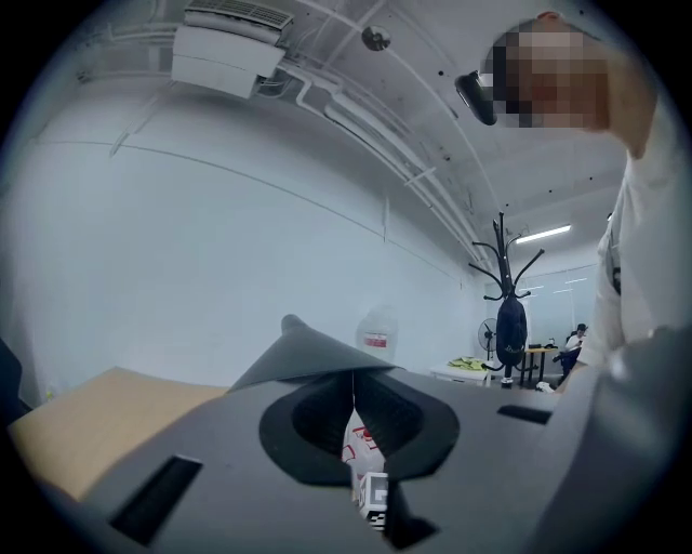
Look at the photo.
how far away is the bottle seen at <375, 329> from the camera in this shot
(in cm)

I'd estimate 122.0 cm.

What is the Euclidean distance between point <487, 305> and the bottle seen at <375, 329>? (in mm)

Around 4258 mm, point to point.

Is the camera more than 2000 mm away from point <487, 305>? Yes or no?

Yes

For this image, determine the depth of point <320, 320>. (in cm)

I'd estimate 116.2 cm.

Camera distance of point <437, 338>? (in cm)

Somewhere near 211.8 cm.

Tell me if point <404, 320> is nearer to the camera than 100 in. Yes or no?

Yes

